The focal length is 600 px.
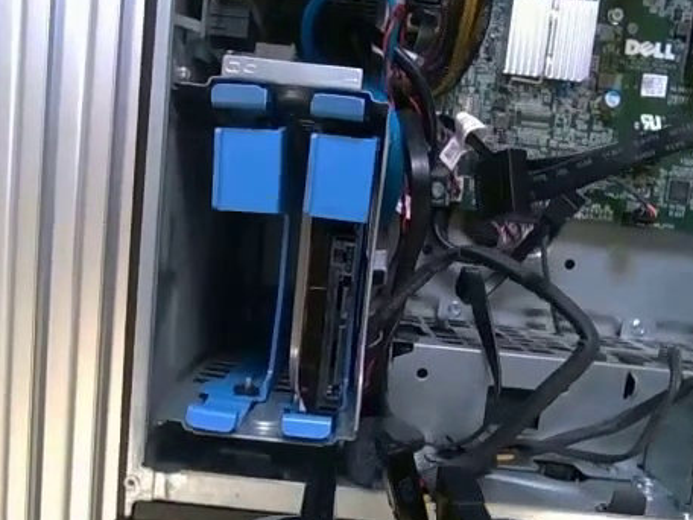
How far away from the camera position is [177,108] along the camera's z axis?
0.189m

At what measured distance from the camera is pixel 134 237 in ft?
0.598

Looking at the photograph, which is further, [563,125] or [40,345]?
[40,345]

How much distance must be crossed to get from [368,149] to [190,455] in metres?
0.114

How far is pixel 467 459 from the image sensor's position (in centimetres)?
22.8

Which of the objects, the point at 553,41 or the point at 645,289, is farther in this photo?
the point at 645,289

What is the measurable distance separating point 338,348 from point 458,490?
77 mm

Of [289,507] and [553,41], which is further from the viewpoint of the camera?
[553,41]

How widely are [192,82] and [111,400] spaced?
0.232 metres

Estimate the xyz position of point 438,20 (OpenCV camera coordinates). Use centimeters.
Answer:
(3.9, -10.2, 26.3)

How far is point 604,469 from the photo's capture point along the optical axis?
0.794ft

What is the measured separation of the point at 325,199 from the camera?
0.192m

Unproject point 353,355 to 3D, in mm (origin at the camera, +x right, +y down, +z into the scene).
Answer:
(2, 32, 202)

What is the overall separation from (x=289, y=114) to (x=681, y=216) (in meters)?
0.241

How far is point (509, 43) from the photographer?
316 millimetres

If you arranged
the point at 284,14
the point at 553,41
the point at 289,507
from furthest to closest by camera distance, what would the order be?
1. the point at 553,41
2. the point at 284,14
3. the point at 289,507

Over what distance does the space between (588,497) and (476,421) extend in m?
0.053

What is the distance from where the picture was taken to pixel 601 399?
0.253 meters

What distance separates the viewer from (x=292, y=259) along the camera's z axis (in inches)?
9.09

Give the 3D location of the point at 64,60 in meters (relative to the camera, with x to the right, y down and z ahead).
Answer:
(-0.160, -0.113, 0.344)

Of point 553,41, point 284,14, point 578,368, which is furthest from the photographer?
point 553,41

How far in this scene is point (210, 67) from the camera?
21.1 cm

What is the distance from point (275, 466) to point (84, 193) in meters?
0.228
